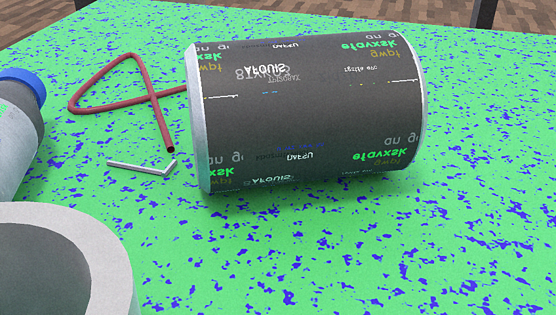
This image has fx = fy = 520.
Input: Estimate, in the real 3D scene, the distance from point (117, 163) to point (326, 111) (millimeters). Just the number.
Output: 125
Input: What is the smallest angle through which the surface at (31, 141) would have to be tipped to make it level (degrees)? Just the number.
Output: 89
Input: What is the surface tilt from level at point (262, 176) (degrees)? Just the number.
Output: 65
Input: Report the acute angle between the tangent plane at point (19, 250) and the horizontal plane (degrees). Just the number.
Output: 90
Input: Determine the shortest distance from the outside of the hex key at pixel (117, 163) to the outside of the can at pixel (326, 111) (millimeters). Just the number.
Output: 11
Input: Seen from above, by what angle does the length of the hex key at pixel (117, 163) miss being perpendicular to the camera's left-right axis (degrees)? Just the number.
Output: 73
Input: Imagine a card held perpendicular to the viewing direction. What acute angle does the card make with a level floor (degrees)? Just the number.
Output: 57
